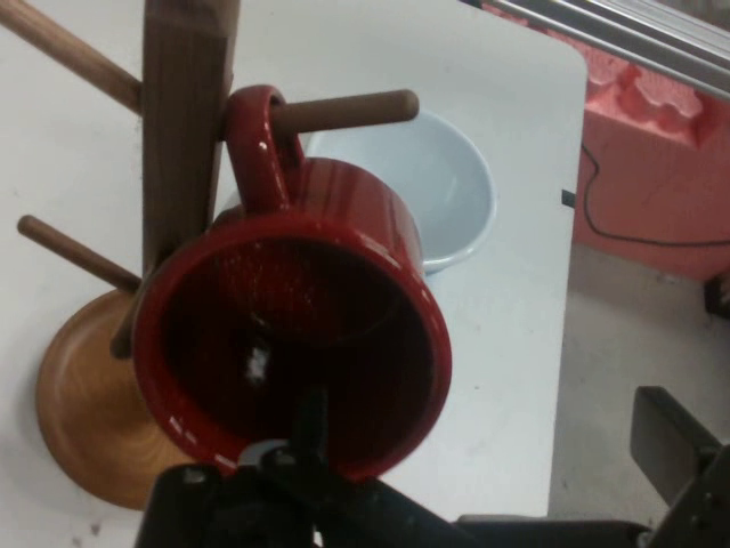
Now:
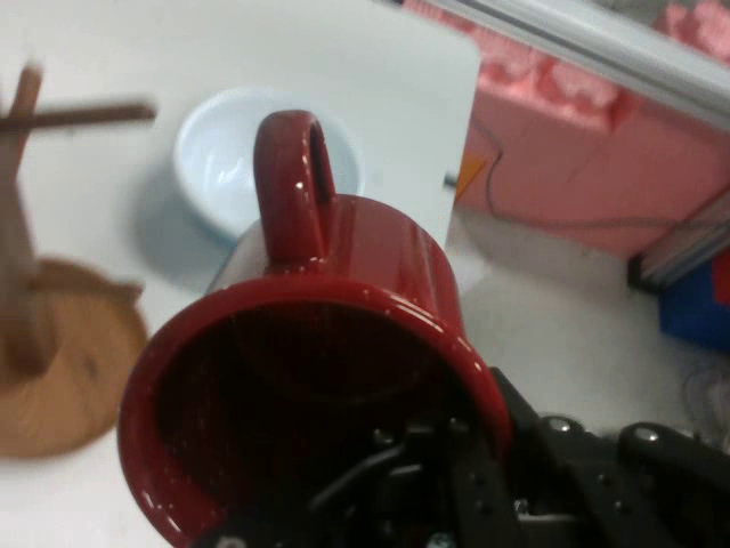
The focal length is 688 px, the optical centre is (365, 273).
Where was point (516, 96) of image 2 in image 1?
[596, 110]
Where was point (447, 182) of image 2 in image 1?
[564, 201]
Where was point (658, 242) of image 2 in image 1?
out of view
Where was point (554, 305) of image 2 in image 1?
[631, 331]
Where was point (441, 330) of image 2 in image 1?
moved
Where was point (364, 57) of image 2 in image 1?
[469, 68]
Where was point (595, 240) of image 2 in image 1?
[671, 262]
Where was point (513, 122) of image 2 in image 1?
[592, 140]
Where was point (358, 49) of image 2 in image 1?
[462, 60]
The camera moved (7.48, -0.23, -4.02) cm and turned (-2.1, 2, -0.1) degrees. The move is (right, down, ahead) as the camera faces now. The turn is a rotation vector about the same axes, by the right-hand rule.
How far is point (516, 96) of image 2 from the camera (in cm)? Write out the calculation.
Match in image 1: (596, 110)
Lens distortion: small
Corrected for the turn = (596, 110) rotated by (2.1, -2, 0.1) degrees = (572, 85)
Disparity in x = 572 - 516 = 56 px
Pixels from centre = 572 - 365 = 207 px
Depth = (focal length · move right - pixels from centre · move ahead) / disparity = (688 · 7.48 - 207 · (-4.02)) / 56 = (5146.24 - (-832.14)) / 56 = 5978.38 / 56 = 106.8 cm
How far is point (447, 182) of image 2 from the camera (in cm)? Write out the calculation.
Match in image 1: (564, 201)
Lens distortion: small
Corrected for the turn = (564, 201) rotated by (2.1, -2, 0.1) degrees = (539, 177)
Disparity in x = 539 - 447 = 92 px
Pixels from centre = 539 - 365 = 174 px
Depth = (focal length · move right - pixels from centre · move ahead) / disparity = (688 · 7.48 - 174 · (-4.02)) / 92 = (5146.24 - (-699.48)) / 92 = 5845.72 / 92 = 63.5 cm
